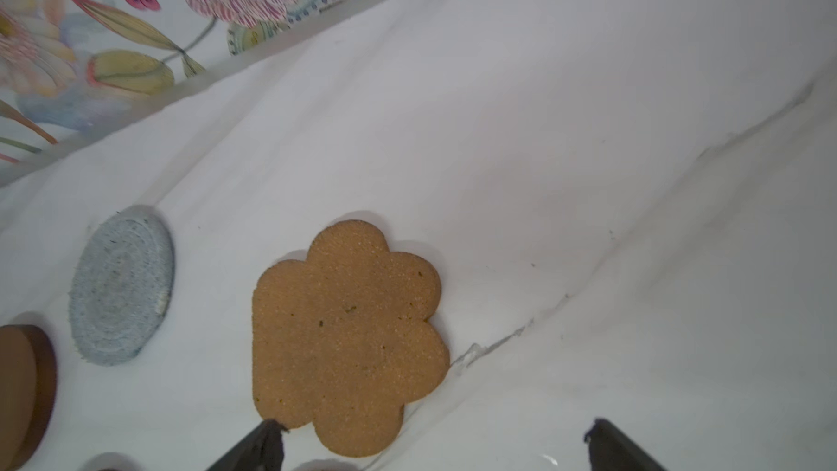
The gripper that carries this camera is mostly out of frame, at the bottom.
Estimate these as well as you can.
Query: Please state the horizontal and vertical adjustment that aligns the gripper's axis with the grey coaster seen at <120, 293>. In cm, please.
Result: 23 centimeters to the left; 3 centimeters down
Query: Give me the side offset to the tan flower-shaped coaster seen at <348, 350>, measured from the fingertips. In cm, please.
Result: 5 centimeters to the left
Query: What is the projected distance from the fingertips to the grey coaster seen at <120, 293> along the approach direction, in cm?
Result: 13 centimeters
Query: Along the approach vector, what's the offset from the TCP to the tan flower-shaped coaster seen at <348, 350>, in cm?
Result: 7 centimeters
